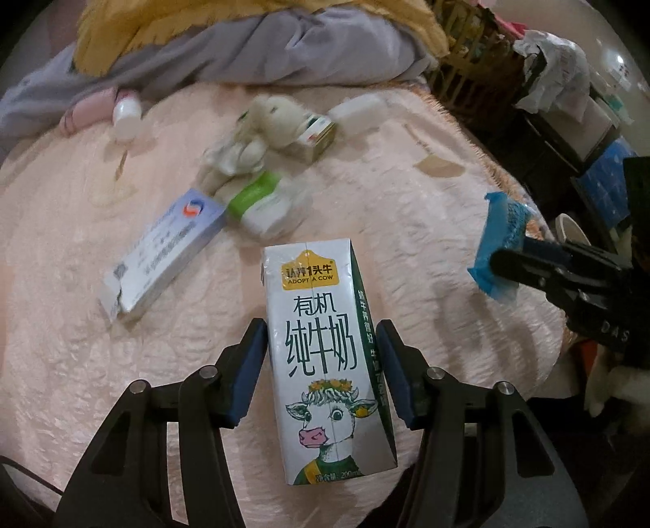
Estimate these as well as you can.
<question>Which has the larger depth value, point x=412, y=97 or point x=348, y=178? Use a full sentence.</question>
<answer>Of point x=412, y=97 and point x=348, y=178, the one sitting further away is point x=412, y=97.</answer>
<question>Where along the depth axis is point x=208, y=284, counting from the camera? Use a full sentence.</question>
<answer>Point x=208, y=284 appears at a camera distance of 0.170 m.</answer>
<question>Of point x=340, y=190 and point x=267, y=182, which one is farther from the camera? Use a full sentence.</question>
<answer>Checking point x=267, y=182 against point x=340, y=190, the farther from the camera turns out to be point x=340, y=190.</answer>
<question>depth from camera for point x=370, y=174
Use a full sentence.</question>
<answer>The distance between the camera and point x=370, y=174 comes out to 0.245 m.</answer>
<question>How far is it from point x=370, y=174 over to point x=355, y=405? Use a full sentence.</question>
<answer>The 3D distance between point x=370, y=174 and point x=355, y=405 comes to 0.219 m.</answer>
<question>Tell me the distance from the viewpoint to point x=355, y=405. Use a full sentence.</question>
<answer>In this image, the depth of point x=355, y=405 is roughly 0.091 m.</answer>
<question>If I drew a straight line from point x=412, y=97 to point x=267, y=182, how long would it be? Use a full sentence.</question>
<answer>Point x=267, y=182 lies at a distance from point x=412, y=97 of about 0.293 m.</answer>
